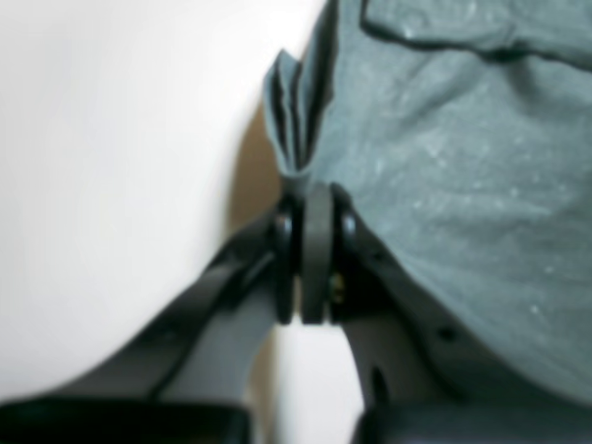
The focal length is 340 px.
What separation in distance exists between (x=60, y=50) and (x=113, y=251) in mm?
99

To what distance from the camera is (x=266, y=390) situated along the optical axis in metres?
0.137

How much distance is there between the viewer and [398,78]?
0.161 meters

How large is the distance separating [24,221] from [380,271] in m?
0.153

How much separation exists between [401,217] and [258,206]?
0.213 feet

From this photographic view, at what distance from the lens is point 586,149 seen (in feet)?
0.533

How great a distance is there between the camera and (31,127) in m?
0.153

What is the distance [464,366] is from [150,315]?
0.126 m

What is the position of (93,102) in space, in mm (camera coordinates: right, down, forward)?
(-92, -54, 155)

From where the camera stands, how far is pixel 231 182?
0.151 metres

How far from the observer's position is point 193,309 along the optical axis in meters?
0.066

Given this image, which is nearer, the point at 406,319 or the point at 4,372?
the point at 406,319

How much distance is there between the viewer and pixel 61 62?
158mm

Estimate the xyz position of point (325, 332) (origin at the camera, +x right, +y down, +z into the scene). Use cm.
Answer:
(1.3, 4.7, 14.1)

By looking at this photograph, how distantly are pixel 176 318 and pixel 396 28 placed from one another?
0.164 meters

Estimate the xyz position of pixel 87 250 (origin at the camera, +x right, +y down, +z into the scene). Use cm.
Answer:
(-8.9, 1.2, 14.5)

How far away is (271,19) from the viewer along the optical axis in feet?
0.538

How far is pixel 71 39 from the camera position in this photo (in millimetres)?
160

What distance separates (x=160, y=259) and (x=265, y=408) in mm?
76

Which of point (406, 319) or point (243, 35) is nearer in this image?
point (406, 319)
